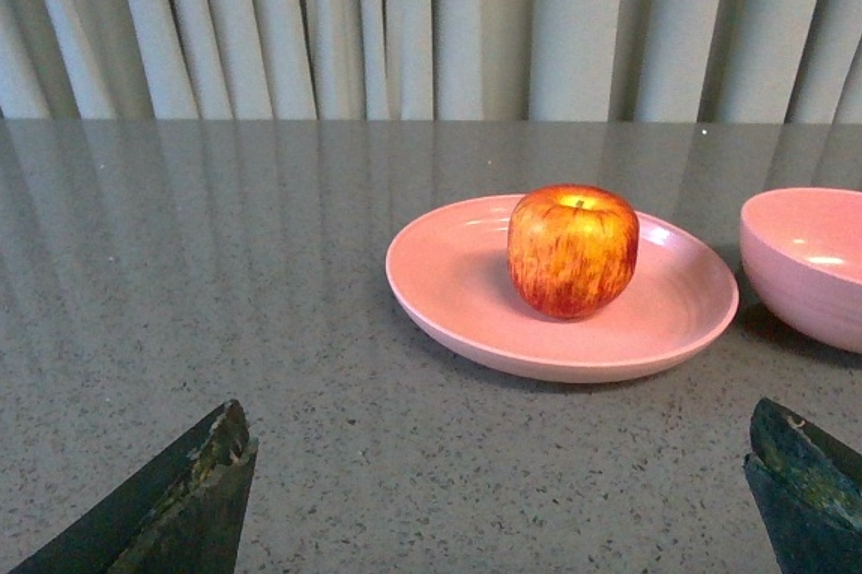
forward fingertip travel left to the bowl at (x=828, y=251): 25 centimetres
the bowl left or right of hand: Right
the apple offset from fingertips along pointing direction: 19 centimetres
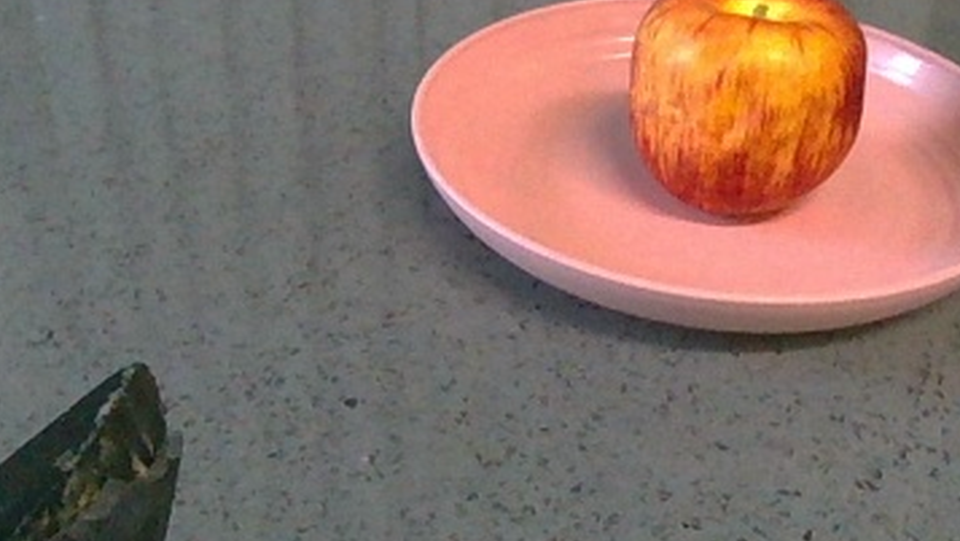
forward fingertip travel left to the apple at (x=748, y=63): 19 centimetres
the apple at (x=748, y=63) left or right of hand: Right
the plate at (x=520, y=125) offset from fingertips along pointing direction: 25 centimetres
